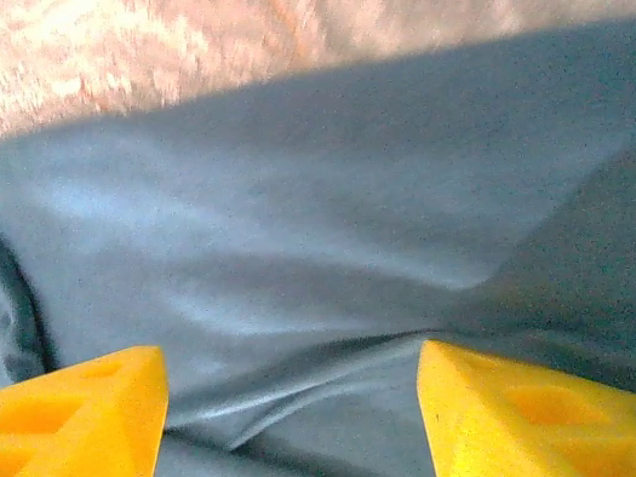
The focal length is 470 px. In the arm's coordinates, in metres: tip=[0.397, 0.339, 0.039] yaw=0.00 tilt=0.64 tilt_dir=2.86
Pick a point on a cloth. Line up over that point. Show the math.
Cloth: at (287, 231)
Going straight down, the gripper lands at: (332, 329)
Offset right in the image ≈ -0.011 m
Offset up in the image ≈ 0.022 m
Image right, in the arm's axes = (cos(yaw), sin(yaw)) = (cos(0.00), sin(0.00)) = (1.000, 0.000)
Image up, in the arm's axes = (-sin(yaw), cos(yaw)) = (0.000, 1.000)
Move = offset right × image right + offset up × image up = -0.011 × (1.000, 0.000) + 0.022 × (0.000, 1.000) = (-0.011, 0.022) m
Target = tip + move = (0.397, 0.339) + (-0.011, 0.022) = (0.386, 0.361) m
Length of the move = √((-0.011)² + 0.022²) = 0.025 m
Lined up before moving (within 0.02 m)? 0.025 ≥ 0.02, so no
